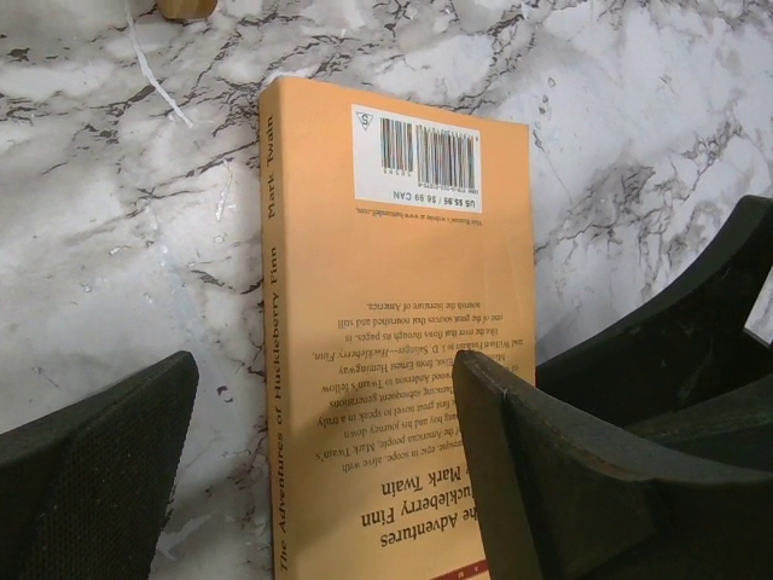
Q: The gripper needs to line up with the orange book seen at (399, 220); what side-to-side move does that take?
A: Right by 2.5 cm
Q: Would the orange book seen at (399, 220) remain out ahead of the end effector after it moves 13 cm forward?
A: No
